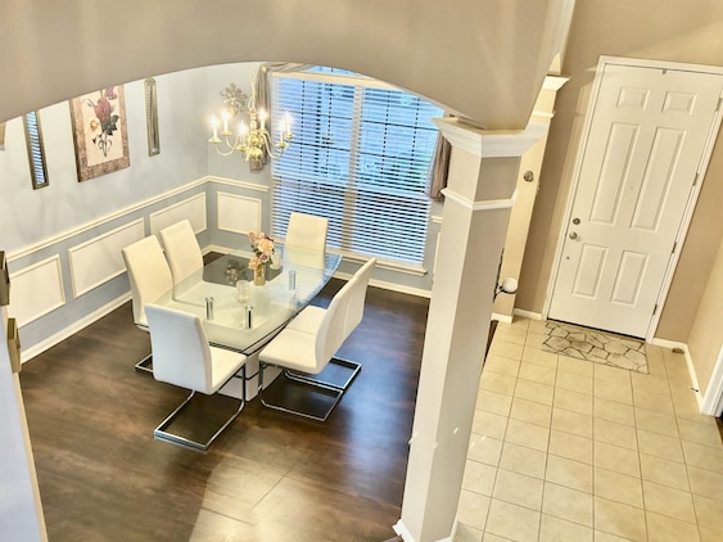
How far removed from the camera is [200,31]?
2.01 meters

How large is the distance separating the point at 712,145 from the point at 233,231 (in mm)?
4725

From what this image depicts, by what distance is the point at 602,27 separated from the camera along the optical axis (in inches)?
189

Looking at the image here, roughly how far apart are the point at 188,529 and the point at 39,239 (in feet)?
8.60

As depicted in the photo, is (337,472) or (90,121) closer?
(337,472)

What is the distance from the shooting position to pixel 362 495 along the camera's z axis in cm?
364

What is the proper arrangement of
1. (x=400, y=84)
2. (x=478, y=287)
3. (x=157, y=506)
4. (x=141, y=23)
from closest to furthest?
(x=141, y=23)
(x=400, y=84)
(x=478, y=287)
(x=157, y=506)

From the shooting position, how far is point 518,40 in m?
2.15

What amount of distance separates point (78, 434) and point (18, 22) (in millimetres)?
2976

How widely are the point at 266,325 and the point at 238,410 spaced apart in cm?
68

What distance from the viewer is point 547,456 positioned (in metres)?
4.05

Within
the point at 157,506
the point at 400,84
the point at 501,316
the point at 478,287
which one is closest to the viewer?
the point at 400,84

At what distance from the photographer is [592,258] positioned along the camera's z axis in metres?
5.44

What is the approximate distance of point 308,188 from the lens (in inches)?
252

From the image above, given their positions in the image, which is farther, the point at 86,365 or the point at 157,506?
the point at 86,365

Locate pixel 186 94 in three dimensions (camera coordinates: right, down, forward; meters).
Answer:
(-1.76, -1.78, 6.04)

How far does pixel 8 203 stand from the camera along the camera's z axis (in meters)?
4.31

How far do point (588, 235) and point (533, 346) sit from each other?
110 cm

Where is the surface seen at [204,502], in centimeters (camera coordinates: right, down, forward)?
(-91, 135, 348)

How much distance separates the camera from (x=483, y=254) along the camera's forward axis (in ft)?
8.59

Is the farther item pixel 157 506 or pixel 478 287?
pixel 157 506

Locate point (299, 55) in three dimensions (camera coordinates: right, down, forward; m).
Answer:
(-0.22, -0.77, 2.16)

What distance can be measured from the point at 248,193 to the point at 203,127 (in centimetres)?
83
